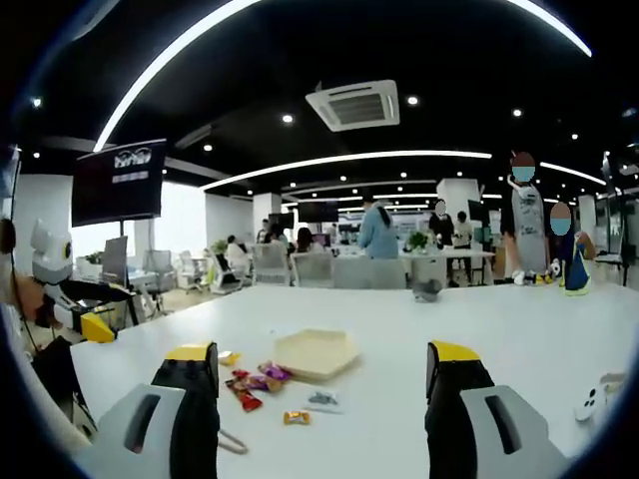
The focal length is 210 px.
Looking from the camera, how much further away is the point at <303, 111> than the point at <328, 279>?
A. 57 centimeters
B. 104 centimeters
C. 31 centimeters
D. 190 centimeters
A

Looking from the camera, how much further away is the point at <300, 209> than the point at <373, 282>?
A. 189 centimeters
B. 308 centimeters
A

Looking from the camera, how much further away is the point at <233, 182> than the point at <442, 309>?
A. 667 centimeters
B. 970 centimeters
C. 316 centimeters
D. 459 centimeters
D

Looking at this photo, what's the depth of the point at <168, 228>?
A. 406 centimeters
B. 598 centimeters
A

